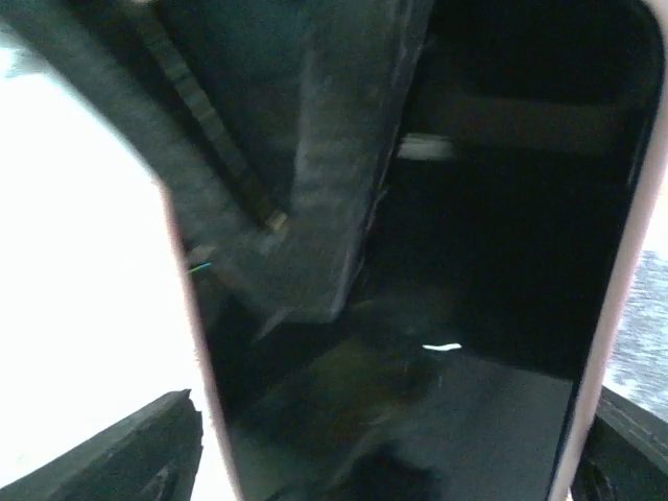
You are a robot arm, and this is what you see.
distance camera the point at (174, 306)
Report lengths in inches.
7.8 inches

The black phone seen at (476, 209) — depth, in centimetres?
7.4 centimetres

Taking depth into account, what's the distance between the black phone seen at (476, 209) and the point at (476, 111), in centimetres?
1.6 centimetres

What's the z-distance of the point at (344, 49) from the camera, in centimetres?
4.5 centimetres

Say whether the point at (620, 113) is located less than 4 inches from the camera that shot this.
yes

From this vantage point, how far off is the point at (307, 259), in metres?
0.066 metres

